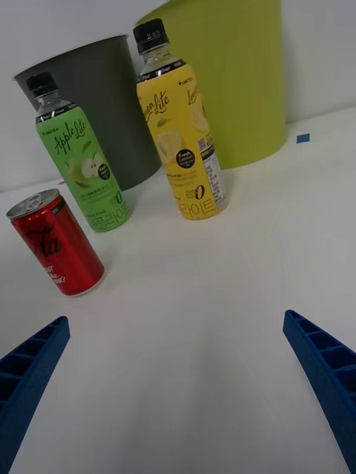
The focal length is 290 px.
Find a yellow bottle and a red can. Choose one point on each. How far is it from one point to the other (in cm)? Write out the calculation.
Yellow bottle: at (182, 127), depth ≈ 29.7 cm
Red can: at (57, 242), depth ≈ 27.4 cm
Difference across the image ≈ 16.7 cm
Depth difference = 29.7 - 27.4 = 2.3 cm
Total distance = √(difference across the image² + depth difference²) = √(16.7² + 2.3²) = 16.9 cm
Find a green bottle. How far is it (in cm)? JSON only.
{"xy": [81, 159], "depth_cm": 36.3}
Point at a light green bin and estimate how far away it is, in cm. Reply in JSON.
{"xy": [229, 75], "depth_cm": 37.9}
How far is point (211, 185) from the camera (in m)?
0.335
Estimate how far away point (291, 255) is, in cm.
25.5
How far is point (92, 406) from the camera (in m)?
0.197
